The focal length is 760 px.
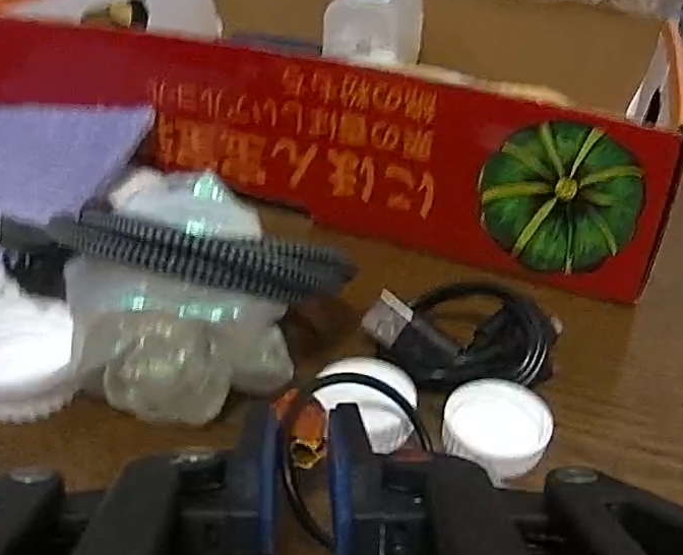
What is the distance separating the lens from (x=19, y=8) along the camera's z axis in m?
0.350

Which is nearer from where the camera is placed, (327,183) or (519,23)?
(327,183)

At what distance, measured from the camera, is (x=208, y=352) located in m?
0.185

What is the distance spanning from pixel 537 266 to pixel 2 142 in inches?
8.90

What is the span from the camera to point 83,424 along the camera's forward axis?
0.198 meters

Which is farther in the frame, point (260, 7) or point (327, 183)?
point (260, 7)

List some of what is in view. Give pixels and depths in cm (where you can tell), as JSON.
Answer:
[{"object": "white caps", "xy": [496, 424], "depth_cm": 19.6}, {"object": "black USB cable", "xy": [460, 333]}]

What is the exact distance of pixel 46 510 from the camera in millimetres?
82

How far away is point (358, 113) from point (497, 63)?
226 mm

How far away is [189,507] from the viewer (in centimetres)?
9.1

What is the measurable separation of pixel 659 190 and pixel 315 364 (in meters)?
0.128

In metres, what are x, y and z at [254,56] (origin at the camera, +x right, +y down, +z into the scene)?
(-0.032, -0.082, 0.271)

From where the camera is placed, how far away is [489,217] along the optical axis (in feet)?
0.882

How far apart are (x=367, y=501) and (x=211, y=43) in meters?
0.219

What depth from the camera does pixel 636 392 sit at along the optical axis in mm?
228

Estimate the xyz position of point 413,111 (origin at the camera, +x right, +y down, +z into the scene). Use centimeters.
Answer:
(2.5, -5.8, 25.9)

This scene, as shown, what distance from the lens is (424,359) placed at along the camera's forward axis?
21.5 cm

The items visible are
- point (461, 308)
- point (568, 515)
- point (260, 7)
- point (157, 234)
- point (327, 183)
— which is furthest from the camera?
point (260, 7)
